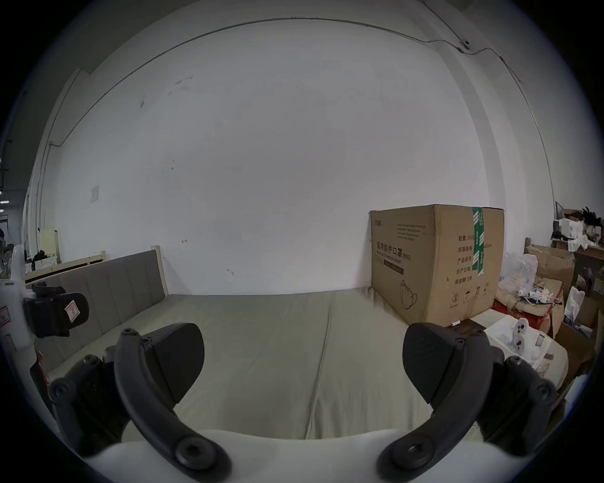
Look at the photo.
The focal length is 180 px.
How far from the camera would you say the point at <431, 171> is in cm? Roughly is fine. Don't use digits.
One hundred four centimetres.
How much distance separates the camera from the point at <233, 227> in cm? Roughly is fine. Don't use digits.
One hundred eight centimetres.
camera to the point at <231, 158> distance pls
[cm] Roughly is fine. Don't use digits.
One hundred three centimetres.
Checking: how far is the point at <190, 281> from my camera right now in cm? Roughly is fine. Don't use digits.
One hundred eleven centimetres.
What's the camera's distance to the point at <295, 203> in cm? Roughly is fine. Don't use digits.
One hundred seven centimetres.
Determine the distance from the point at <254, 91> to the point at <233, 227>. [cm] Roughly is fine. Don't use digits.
One hundred one centimetres.
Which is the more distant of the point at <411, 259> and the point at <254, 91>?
The point at <254, 91>.
